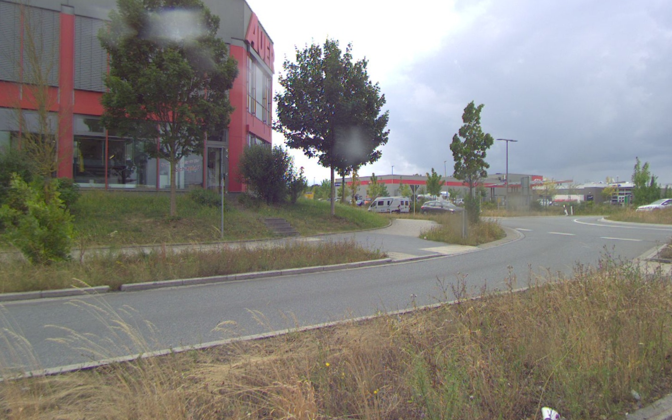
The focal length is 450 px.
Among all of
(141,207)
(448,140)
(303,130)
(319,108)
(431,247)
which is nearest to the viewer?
(431,247)

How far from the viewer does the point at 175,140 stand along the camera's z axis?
16.5 metres

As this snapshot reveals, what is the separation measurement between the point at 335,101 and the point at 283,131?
9.26 ft

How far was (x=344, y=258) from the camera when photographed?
11026 mm

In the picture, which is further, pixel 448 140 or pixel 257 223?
pixel 448 140

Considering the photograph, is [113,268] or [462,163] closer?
[113,268]

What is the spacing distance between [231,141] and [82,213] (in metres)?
10.5

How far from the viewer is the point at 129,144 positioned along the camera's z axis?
2233cm

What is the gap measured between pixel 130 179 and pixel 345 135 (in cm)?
1333

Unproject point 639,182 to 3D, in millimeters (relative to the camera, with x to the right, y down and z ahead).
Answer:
(37237, -3298, 58138)

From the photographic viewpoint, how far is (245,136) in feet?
84.5

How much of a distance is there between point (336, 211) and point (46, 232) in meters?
14.3

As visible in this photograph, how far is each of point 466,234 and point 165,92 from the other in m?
11.3

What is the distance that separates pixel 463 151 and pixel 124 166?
18525 millimetres

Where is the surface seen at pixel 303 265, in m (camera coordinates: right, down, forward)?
(-0.72, 1.18, 10.07)

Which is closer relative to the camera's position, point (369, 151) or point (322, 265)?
point (322, 265)

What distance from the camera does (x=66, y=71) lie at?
20.1 meters

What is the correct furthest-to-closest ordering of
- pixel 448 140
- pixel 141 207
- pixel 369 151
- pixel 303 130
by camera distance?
pixel 448 140
pixel 369 151
pixel 303 130
pixel 141 207

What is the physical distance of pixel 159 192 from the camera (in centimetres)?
2100

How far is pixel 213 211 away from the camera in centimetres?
1848

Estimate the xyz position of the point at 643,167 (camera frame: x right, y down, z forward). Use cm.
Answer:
(4468, -611, 6877)

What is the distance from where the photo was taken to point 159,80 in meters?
14.7

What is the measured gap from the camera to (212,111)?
15.9 metres
